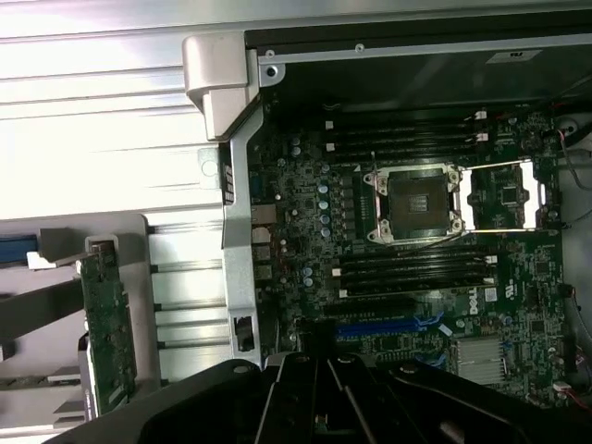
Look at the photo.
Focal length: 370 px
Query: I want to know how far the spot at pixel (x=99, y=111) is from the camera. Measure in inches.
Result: 14.3
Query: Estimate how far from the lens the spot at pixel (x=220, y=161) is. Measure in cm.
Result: 21.6
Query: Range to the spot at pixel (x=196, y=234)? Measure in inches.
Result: 14.5
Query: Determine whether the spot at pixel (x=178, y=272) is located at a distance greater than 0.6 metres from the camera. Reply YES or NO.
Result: NO
